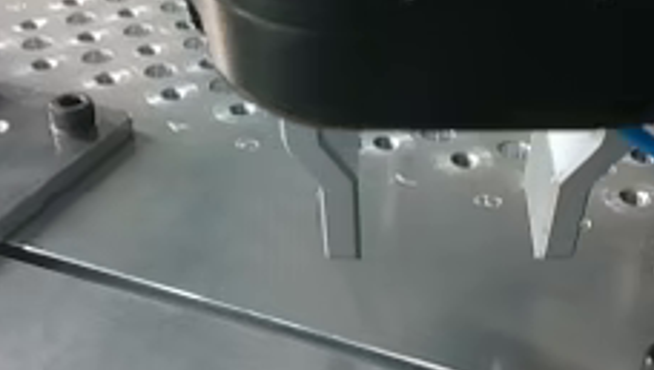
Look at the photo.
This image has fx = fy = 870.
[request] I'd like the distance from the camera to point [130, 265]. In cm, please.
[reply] About 17.4 centimeters.
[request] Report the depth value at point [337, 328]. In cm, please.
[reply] Around 15.8 centimeters.
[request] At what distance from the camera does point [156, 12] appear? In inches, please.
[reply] I'd say 10.9 inches.
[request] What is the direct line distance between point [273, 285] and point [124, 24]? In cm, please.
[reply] Roughly 13.2 centimeters.
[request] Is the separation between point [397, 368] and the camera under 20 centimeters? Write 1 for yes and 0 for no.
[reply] 1
